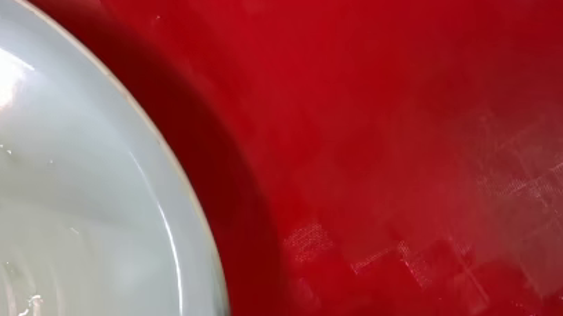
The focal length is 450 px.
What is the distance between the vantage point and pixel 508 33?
0.115 meters

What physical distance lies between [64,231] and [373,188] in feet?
0.268

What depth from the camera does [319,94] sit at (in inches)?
4.49

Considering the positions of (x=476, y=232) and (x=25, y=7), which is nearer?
(x=25, y=7)

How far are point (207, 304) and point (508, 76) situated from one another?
95mm

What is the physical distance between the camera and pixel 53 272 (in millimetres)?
113

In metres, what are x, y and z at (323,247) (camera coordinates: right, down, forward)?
(0.011, 0.024, 0.121)

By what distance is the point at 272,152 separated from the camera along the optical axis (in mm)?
116

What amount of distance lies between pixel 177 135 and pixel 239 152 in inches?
0.65

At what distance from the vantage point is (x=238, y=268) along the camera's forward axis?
0.121 m

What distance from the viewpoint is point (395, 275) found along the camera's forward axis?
12.4 centimetres

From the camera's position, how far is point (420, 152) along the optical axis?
119 mm

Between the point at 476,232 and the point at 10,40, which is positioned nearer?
the point at 10,40

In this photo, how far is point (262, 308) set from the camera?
0.123 meters

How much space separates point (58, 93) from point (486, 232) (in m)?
0.115

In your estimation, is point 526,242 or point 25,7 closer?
point 25,7

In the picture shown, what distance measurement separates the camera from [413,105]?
0.116 metres

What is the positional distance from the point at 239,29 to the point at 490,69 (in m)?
0.062

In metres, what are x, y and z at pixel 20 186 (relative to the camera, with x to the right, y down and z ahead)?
(-0.068, 0.007, 0.109)

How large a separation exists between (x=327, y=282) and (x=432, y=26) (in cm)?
7.0

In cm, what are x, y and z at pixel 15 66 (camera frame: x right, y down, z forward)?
(-6.4, -2.2, 10.2)
